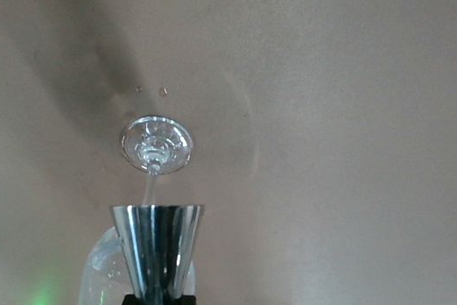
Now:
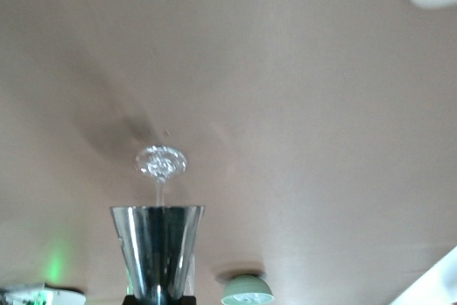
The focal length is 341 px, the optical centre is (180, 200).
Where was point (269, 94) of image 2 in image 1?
[315, 19]
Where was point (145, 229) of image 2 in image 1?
moved
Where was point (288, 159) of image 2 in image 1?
[337, 147]
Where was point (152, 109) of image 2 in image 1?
[142, 44]
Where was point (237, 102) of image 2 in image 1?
[267, 36]
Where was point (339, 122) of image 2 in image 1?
[419, 78]
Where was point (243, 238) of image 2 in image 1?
[269, 278]
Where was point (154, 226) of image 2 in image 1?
moved
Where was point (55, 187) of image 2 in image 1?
[20, 181]
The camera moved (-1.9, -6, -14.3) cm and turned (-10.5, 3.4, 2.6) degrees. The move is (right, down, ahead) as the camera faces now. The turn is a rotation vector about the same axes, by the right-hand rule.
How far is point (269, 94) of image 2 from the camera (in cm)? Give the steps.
Match in image 1: (315, 19)
Lens distortion: small
With the camera's turn undone = (315, 19) rotated by (10.5, -3.4, -2.6) degrees = (297, -72)
Parallax in y = -72 − 94 = -166 px
Pixels from centre = -72 − 200 = -272 px
Depth = (focal length × move down − pixels from centre × move ahead) ÷ parallax = (341 × (-6) − (-272) × (-14.3)) ÷ (-166) = (-2046 − 3889.6) ÷ (-166) = -5935.6 ÷ (-166) = 35.8 cm
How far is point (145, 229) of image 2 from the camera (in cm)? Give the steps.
Match in image 1: it moved, so can't triangulate
Estimated depth ≈ 12.8 cm
